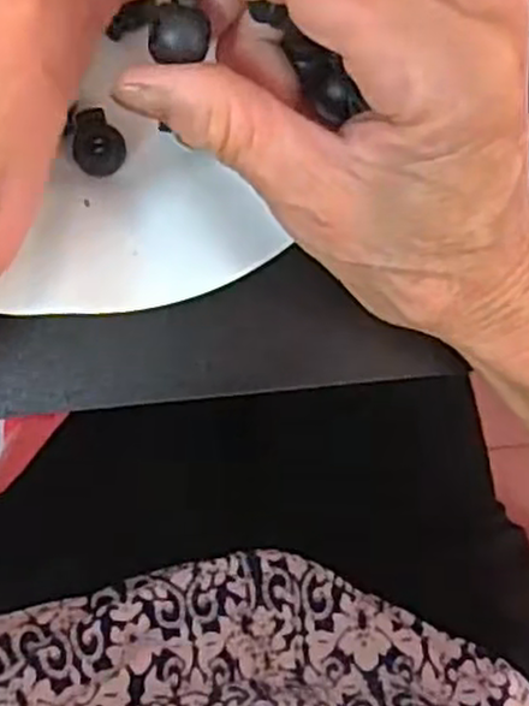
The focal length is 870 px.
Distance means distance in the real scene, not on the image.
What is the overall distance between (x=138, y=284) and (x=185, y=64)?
0.081 metres

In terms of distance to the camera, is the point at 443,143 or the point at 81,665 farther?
the point at 81,665

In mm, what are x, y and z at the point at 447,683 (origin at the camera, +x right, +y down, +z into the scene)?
(77, 138, 375)

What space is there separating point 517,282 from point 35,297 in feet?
0.432

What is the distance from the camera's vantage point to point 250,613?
1.256 feet

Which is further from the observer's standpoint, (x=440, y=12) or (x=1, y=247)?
(x=1, y=247)

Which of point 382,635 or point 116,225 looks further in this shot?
point 382,635

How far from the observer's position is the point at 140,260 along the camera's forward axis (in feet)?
0.840

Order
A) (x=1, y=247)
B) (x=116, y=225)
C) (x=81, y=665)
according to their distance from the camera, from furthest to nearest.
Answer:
(x=81, y=665), (x=116, y=225), (x=1, y=247)

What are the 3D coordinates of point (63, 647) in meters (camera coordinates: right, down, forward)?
(-0.083, 0.121, 0.365)

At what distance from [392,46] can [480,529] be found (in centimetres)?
33.8

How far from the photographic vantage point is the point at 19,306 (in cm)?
24.5

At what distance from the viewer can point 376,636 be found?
1.263ft

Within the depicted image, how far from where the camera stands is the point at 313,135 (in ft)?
0.650

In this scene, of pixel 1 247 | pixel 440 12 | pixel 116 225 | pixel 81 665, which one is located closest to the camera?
pixel 440 12

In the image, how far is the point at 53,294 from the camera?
249 mm

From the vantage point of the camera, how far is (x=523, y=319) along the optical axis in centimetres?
22.4

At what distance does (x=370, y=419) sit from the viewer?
1.611 feet

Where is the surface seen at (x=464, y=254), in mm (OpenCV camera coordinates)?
(47, -24, 205)

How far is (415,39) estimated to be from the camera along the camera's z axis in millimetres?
173

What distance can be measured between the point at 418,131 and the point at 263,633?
0.865 feet

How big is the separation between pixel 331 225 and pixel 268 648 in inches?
9.48

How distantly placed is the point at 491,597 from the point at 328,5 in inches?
13.86
